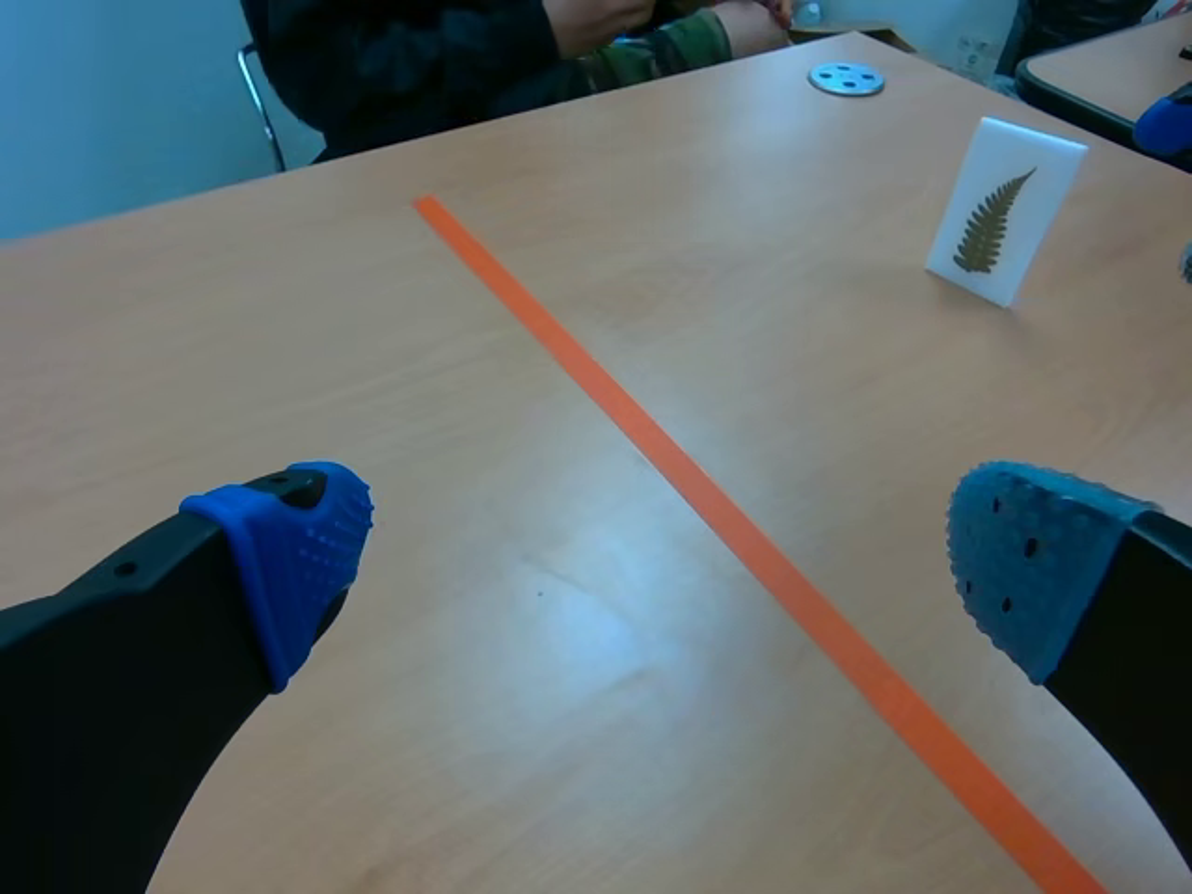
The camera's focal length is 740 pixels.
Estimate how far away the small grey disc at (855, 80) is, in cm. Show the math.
True size: about 7.1 cm
Opposite edges: (809, 80), (883, 80)
Apparent size = 883 - 809 = 74 px
Distance from the camera = focal length * true size / apparent size = 740 * 7.1 / 74 = 71.0 cm
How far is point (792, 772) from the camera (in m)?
0.283
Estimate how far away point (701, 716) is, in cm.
29.6
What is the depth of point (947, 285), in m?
0.487
